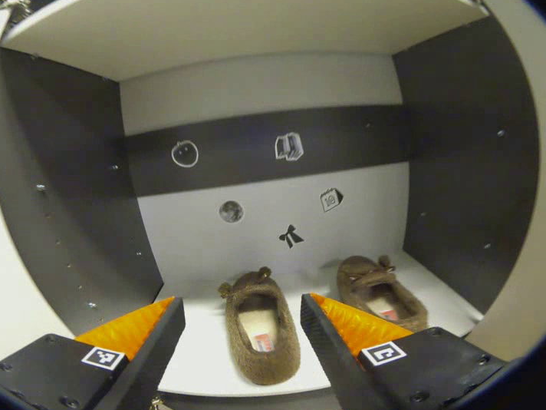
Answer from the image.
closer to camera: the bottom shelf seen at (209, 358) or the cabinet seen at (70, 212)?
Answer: the cabinet
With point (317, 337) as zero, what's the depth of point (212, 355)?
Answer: ~14.6 cm
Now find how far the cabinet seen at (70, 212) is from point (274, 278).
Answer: ~36.3 cm
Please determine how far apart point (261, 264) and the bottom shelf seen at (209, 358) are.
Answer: ~22.6 cm
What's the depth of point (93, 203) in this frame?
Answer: ~24.4 cm
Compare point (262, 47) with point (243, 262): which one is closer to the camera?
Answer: point (262, 47)
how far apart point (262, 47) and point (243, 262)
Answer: ~41.2 cm
